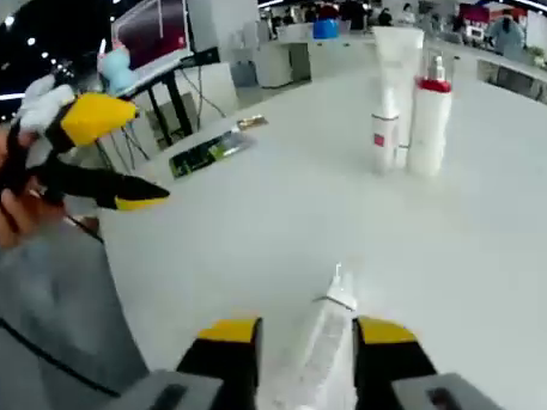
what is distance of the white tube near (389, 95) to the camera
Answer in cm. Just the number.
23.7

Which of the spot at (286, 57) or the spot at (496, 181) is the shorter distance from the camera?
spot at (496, 181)

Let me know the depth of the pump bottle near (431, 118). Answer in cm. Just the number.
22.6

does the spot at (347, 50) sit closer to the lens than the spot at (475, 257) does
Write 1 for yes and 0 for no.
0

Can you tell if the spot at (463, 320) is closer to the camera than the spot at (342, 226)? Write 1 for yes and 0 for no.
1

